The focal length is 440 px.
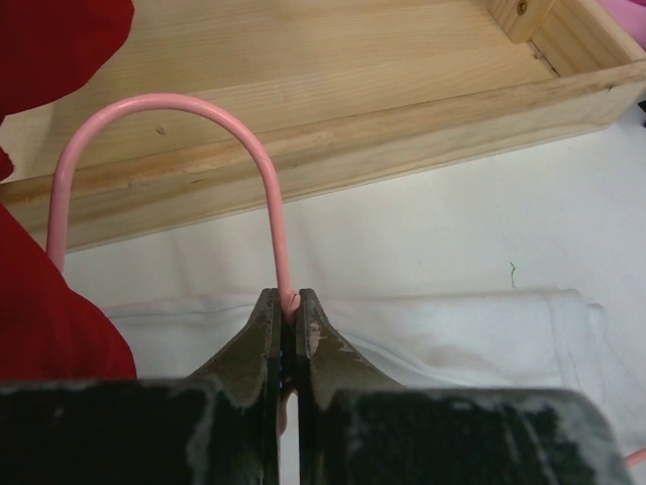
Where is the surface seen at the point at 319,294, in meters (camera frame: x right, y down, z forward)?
(-0.002, 0.030, 0.248)

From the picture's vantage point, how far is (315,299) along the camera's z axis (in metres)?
0.13

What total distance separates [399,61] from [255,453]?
1.124ft

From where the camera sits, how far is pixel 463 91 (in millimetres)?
338

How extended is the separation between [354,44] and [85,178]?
0.23m

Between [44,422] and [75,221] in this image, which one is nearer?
[44,422]

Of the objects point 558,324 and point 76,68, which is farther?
point 558,324

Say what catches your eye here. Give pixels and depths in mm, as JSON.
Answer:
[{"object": "skirt", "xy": [468, 333], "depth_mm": 247}]

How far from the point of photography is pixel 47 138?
264mm

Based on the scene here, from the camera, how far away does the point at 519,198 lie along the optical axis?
30.2 centimetres

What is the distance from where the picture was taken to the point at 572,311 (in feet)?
0.84

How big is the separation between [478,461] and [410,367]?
0.686 ft

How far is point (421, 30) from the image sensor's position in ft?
1.20

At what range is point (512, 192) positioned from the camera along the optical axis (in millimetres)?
304

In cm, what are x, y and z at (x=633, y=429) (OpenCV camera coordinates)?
(16.4, 9.9, 23.8)

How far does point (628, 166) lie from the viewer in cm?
33.2

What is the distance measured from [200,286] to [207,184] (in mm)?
57

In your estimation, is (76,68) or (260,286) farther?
(260,286)
